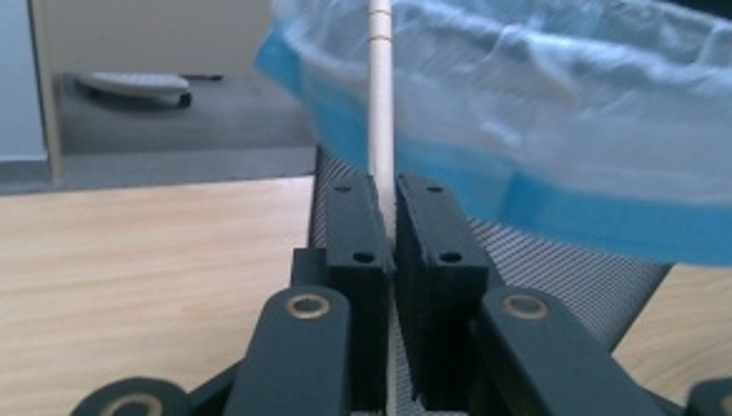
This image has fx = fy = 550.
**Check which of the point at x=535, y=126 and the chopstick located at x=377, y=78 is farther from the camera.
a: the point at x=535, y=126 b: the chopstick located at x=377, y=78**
a

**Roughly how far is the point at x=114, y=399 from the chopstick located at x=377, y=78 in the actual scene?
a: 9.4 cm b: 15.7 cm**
a

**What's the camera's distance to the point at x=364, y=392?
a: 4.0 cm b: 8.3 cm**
b

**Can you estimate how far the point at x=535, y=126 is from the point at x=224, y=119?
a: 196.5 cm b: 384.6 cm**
a

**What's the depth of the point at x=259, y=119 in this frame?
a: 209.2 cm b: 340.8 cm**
a

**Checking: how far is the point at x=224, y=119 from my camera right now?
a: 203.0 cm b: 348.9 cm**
a

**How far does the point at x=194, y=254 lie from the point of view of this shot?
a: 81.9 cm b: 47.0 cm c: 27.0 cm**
b

